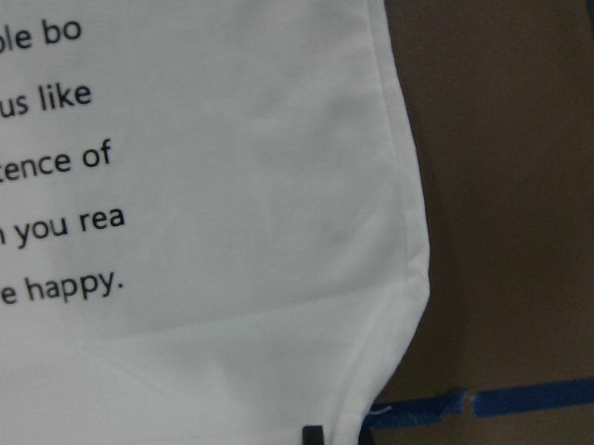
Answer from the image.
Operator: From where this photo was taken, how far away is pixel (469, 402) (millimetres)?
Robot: 159 mm.
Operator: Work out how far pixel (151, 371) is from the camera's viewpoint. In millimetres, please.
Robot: 158 mm.
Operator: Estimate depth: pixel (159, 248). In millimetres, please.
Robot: 154 mm.
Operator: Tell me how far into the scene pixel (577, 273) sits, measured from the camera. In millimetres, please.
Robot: 154 mm.
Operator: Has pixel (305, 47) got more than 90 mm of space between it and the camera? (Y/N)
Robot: Y.
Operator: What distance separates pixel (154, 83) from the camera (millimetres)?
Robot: 150 mm.
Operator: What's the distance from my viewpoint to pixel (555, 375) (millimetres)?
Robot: 158 mm.
